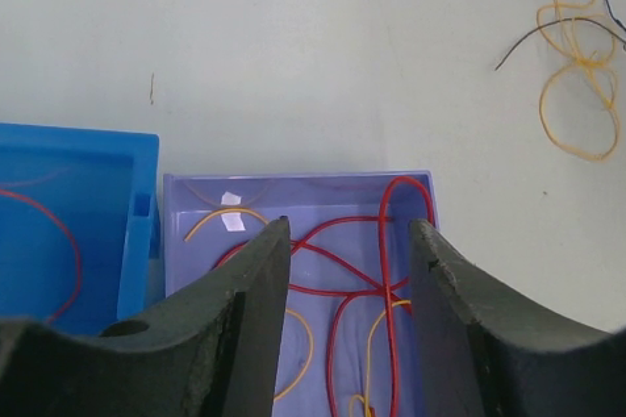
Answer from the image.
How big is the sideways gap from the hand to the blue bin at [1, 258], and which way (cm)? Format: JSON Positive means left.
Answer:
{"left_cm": 21.1}
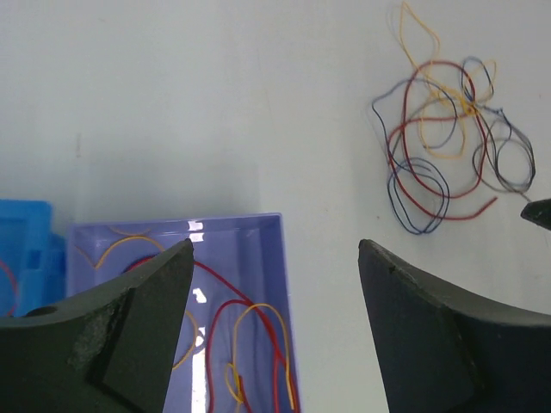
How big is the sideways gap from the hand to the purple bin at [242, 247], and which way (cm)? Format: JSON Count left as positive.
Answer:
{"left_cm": 3.5}
